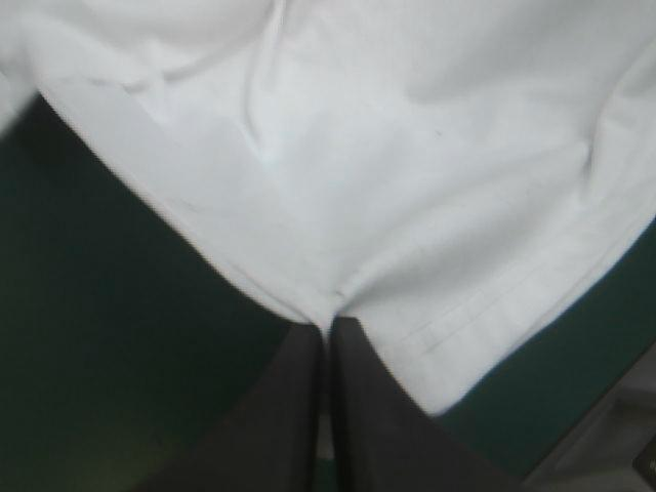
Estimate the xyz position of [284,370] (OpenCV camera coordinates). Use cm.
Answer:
(-0.7, 2.7, 9.1)

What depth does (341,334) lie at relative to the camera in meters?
0.105

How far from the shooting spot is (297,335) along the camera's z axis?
0.341 feet

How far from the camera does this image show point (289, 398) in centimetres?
8.2

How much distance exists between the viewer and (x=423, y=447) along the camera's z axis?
0.068 meters

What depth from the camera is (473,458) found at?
2.58 inches

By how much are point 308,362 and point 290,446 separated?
26mm

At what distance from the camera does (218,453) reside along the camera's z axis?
66 mm

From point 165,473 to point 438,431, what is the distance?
3.7 cm

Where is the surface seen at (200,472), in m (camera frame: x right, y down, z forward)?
(-0.015, 0.030, 0.062)

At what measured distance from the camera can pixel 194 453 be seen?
0.217 feet

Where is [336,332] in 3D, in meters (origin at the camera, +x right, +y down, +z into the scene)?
(0.003, 0.024, 0.107)

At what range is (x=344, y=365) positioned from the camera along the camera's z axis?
0.093 metres

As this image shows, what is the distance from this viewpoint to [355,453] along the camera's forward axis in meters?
0.068
